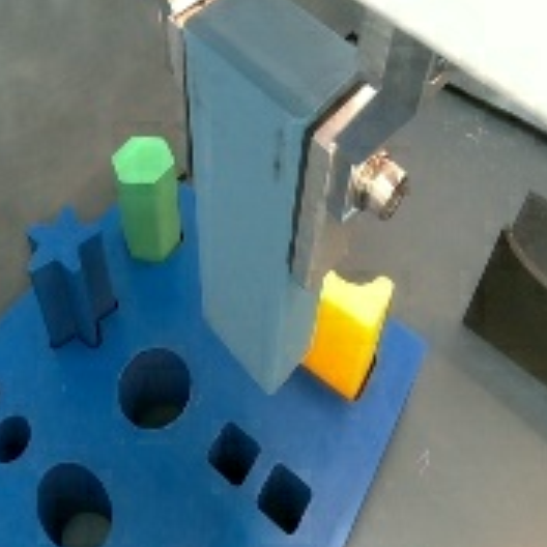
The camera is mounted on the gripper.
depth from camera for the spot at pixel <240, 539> The camera sees the spot at pixel <240, 539> at a depth of 23.9 cm.
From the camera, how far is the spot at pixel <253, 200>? The distance from the camera to the spot at pixel <253, 200> is 14.0 cm.
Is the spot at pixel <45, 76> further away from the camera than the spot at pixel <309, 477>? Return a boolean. True
